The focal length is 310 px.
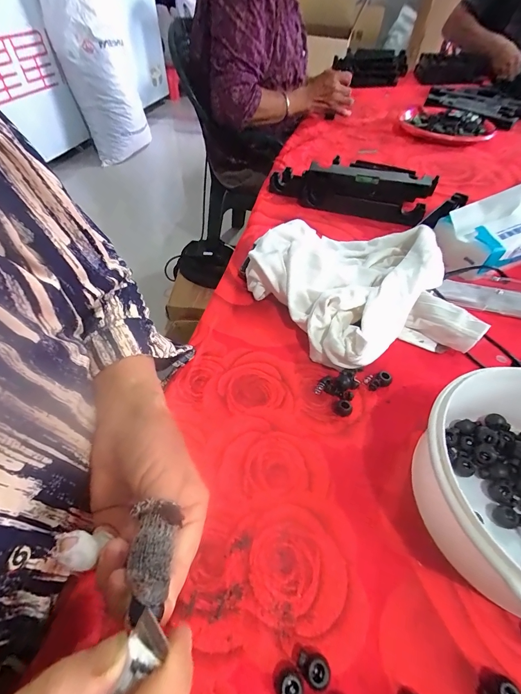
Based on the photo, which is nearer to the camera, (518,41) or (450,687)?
(450,687)

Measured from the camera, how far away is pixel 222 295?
15.64 inches

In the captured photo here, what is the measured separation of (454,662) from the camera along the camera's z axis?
19.3cm

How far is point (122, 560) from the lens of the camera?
0.168 meters

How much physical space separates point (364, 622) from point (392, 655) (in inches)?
0.82

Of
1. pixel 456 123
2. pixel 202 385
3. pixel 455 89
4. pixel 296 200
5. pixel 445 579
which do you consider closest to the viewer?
pixel 445 579

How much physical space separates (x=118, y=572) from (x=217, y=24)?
92.2cm

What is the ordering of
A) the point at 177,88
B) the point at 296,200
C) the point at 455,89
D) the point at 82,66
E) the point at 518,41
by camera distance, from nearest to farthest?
the point at 296,200 < the point at 455,89 < the point at 518,41 < the point at 82,66 < the point at 177,88

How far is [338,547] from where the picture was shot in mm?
231

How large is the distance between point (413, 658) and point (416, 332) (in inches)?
10.80

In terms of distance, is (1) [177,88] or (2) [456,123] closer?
(2) [456,123]

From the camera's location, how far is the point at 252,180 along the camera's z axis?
2.812ft

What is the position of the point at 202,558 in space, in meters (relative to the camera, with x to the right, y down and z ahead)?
(-0.041, 0.150, 0.223)

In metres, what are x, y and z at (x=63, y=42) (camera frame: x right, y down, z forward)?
(-0.853, -1.317, 1.333)

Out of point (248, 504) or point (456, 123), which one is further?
point (456, 123)

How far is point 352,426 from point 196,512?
158 mm

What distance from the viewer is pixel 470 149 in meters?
0.667

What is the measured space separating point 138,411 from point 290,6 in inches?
37.16

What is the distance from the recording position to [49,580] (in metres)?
0.193

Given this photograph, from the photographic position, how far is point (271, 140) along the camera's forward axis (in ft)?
2.481

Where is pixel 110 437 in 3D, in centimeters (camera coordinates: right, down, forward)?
(-10.2, 6.1, 21.2)

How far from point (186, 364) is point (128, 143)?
6.079ft

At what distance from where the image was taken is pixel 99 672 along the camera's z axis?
12.9 cm
